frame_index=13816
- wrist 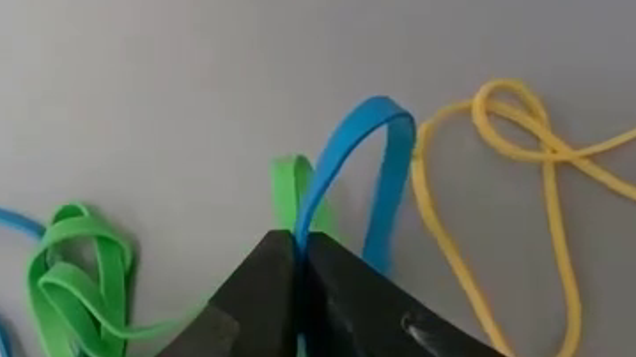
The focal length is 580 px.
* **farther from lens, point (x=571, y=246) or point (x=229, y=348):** point (x=571, y=246)
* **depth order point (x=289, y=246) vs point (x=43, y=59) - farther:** point (x=43, y=59)
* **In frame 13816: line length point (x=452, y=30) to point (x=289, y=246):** 9.6 cm
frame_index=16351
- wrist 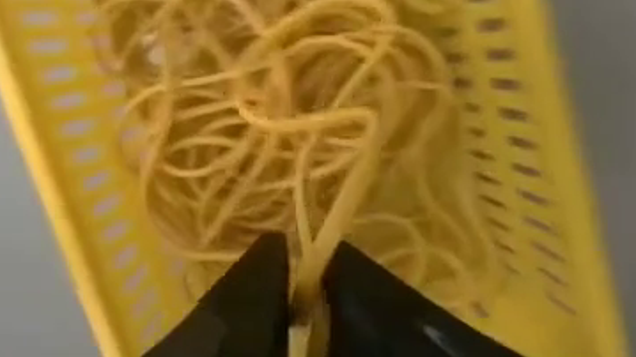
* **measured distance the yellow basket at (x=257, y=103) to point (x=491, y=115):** 5.8 cm
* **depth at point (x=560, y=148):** 12.5 cm
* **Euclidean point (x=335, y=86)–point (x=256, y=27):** 2.5 cm
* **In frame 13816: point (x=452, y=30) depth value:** 16.6 cm
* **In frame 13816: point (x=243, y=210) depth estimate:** 15.7 cm
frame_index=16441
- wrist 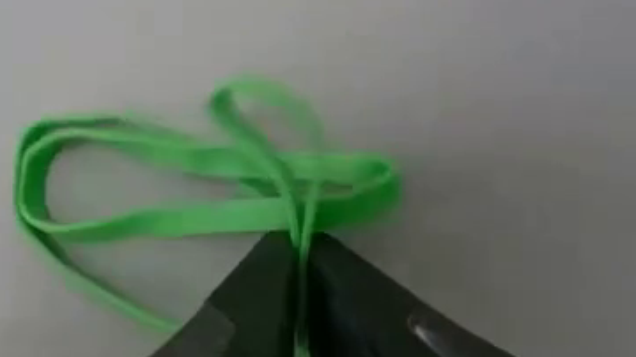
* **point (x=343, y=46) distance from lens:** 12.3 cm
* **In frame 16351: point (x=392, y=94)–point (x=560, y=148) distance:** 4.0 cm
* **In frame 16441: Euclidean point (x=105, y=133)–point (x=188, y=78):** 2.1 cm
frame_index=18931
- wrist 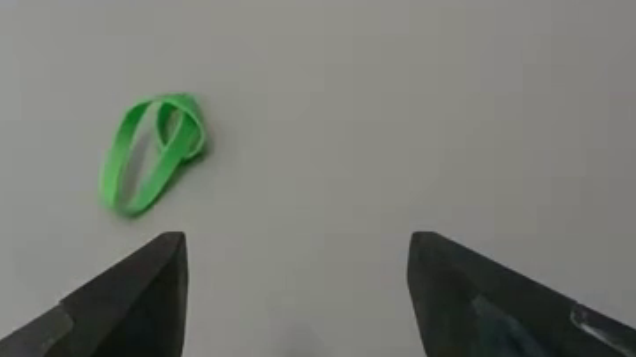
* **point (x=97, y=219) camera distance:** 17.9 cm
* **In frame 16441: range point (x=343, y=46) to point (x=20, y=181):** 7.5 cm
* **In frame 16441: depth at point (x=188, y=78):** 12.2 cm
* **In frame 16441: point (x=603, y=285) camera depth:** 12.6 cm
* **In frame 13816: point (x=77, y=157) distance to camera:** 16.0 cm
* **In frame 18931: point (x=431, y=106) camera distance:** 19.7 cm
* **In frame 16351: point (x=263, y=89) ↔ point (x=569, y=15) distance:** 9.4 cm
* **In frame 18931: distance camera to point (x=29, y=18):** 22.5 cm
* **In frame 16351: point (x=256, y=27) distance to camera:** 14.0 cm
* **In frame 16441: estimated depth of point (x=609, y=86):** 12.5 cm
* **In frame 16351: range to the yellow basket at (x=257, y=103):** 14.5 cm
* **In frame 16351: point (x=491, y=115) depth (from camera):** 14.7 cm
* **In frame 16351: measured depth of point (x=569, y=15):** 17.5 cm
